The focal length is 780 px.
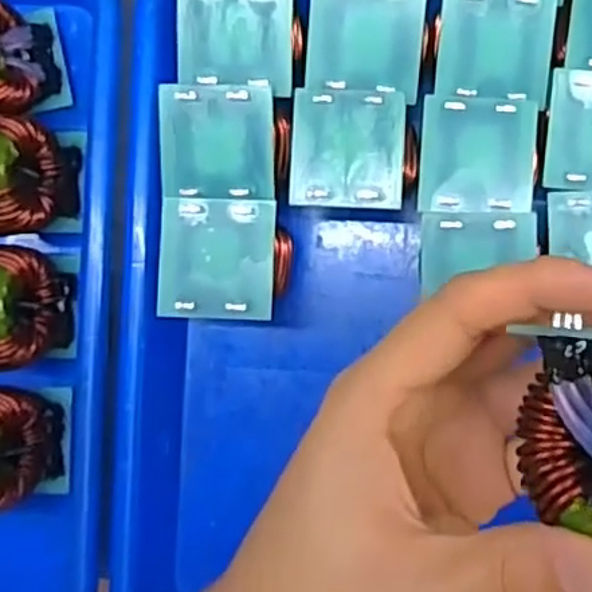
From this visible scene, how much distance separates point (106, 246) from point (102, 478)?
95 millimetres

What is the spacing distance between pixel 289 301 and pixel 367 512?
0.180 metres

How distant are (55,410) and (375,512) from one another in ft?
0.709

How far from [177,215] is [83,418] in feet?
0.310

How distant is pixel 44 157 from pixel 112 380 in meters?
0.099

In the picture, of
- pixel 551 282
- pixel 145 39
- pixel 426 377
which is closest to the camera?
pixel 551 282

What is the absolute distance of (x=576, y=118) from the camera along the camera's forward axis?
11.31 inches

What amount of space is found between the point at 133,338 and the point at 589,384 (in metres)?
0.221

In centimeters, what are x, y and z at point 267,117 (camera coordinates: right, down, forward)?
(-1.0, -7.1, 31.1)

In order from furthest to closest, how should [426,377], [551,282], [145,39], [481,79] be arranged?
[145,39] → [481,79] → [426,377] → [551,282]

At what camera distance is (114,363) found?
1.137 ft

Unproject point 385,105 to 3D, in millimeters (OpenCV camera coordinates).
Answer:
(35, -75, 300)

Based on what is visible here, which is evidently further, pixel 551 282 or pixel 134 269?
pixel 134 269

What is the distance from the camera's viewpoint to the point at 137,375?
1.134 feet

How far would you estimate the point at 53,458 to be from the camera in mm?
365

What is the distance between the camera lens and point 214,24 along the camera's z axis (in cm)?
31.3

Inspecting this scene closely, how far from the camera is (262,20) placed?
310mm

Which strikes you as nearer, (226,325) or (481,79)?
(481,79)

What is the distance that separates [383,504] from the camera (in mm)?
188

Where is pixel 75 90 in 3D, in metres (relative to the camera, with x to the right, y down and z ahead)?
(-0.097, -0.094, 0.373)

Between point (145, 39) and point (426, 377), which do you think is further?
point (145, 39)

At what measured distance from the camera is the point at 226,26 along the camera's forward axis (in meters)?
0.312

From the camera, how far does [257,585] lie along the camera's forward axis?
0.685 ft
